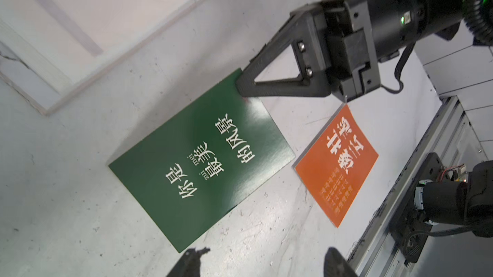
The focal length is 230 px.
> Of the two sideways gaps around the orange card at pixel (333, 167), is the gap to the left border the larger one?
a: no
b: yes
b: yes
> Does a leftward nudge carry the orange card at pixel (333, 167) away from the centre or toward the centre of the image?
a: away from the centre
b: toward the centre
b: toward the centre
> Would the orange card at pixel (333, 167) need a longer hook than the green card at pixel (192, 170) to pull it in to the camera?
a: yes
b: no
a: yes
